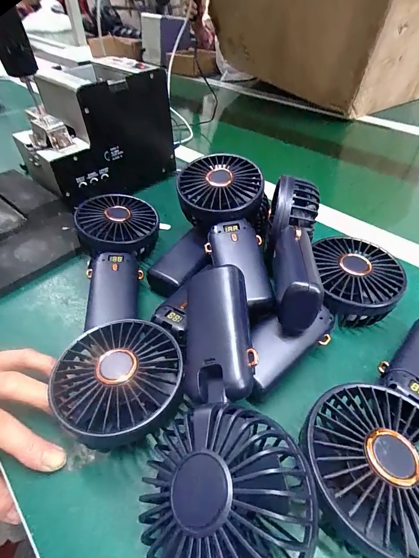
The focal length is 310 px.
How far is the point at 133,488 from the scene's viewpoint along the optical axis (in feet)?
0.652

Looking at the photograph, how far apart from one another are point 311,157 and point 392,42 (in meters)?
0.391

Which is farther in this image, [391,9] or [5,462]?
[391,9]

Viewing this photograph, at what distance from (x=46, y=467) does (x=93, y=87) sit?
0.415 meters

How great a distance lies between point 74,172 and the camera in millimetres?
402

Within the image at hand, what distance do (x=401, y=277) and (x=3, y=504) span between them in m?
0.348

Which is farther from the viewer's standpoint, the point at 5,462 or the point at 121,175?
the point at 121,175

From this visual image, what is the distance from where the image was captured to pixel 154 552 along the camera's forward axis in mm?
144

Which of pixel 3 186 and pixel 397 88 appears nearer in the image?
pixel 3 186

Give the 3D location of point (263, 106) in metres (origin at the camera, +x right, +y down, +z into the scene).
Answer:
(0.196, -0.623, 1.126)

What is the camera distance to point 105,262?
1.005 ft

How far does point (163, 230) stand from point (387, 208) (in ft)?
1.354

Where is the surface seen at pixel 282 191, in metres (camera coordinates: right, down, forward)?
(0.073, -0.088, 0.314)

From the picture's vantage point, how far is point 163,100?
43.6 cm

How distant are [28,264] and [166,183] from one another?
24.7cm

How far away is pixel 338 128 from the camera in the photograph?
86.8 centimetres

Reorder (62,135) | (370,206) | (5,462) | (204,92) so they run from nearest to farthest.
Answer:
1. (5,462)
2. (62,135)
3. (370,206)
4. (204,92)

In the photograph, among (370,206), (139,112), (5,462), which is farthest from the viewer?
(370,206)

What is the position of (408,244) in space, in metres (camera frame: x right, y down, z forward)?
(0.244, -0.043, 0.383)

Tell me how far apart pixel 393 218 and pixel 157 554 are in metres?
0.604

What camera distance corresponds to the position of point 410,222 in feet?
1.826

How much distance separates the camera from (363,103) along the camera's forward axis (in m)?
0.844

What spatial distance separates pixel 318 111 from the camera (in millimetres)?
959
